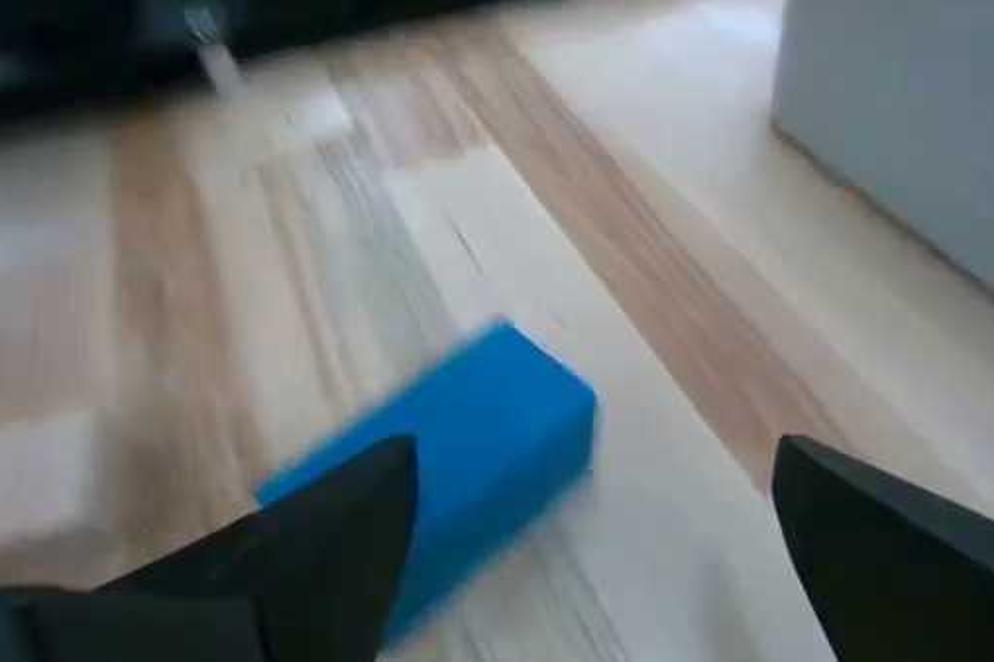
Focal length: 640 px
Exercise: find the lateral displacement from the fingertips to the blue block near (472, 460). In centimeters, please. Leave out the unit. Use signs: + is right.
-2.2
